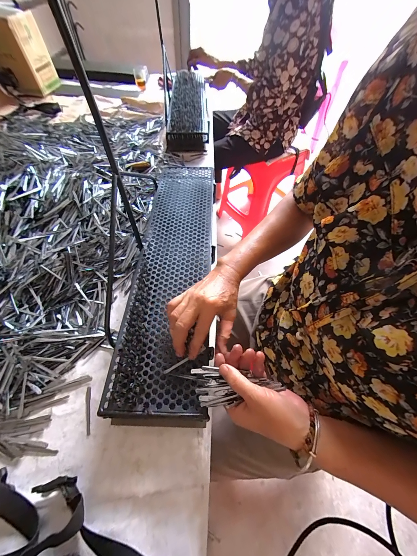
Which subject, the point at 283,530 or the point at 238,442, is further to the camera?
the point at 283,530

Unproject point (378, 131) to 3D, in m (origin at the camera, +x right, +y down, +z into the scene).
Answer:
(0.159, -0.137, 0.207)

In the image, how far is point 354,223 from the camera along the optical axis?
223 mm

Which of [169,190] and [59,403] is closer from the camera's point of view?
[59,403]

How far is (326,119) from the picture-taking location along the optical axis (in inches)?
70.60

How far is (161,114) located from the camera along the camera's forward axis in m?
0.988

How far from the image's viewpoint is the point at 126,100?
107.5 cm

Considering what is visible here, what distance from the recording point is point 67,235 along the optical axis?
0.497m

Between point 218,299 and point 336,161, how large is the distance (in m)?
0.214

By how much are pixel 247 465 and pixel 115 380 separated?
0.866 feet

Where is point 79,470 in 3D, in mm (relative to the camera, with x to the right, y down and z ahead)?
(-178, 266, 308)

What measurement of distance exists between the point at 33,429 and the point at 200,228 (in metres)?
0.444

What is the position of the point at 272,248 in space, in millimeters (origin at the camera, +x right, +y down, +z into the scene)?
(114, -52, 395)

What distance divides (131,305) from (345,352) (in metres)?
0.314

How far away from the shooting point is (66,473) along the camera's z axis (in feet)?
1.003

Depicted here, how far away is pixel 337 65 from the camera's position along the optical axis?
1719 mm

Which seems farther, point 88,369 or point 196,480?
point 88,369

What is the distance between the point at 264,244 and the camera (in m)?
0.381

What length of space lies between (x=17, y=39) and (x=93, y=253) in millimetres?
1150

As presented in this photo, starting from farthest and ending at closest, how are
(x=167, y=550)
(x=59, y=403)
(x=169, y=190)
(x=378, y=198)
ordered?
(x=169, y=190)
(x=59, y=403)
(x=167, y=550)
(x=378, y=198)

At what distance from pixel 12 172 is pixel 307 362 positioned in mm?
701

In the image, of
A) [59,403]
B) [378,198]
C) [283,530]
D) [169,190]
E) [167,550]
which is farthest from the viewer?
[283,530]

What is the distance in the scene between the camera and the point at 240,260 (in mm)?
361
